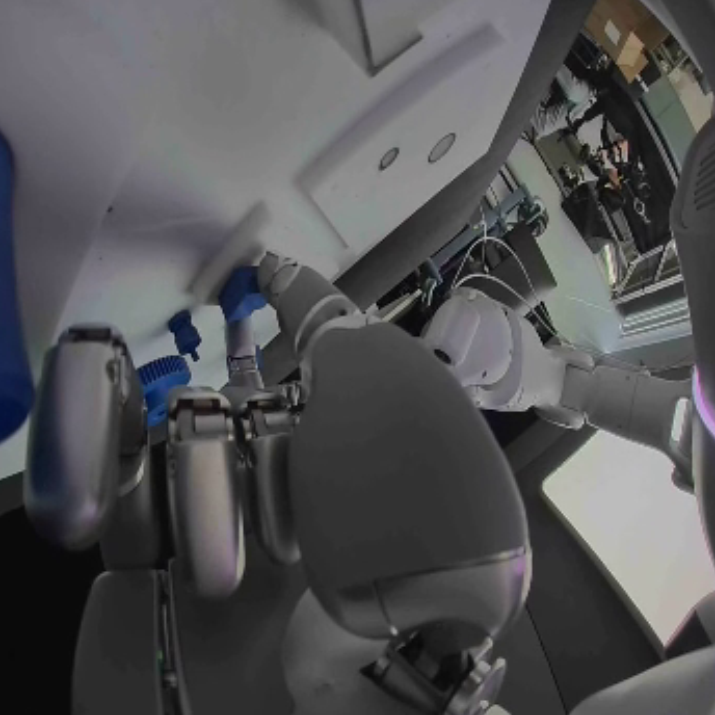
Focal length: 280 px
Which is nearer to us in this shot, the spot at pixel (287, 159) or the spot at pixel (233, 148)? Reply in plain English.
Between the spot at pixel (287, 159) and the spot at pixel (233, 148), the one more in the foreground is the spot at pixel (233, 148).
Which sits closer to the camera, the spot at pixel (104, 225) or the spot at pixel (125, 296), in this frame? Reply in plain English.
Of the two, the spot at pixel (104, 225) and the spot at pixel (125, 296), the one nearest the camera is the spot at pixel (104, 225).
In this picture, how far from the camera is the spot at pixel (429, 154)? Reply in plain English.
The distance between the lens and the spot at pixel (429, 154) is 15.3cm.
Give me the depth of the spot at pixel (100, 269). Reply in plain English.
The z-distance from the camera to the spot at pixel (100, 269) is 6.4cm.
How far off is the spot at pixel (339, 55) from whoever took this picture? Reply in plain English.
The spot at pixel (339, 55) appears at a camera distance of 6.8cm.
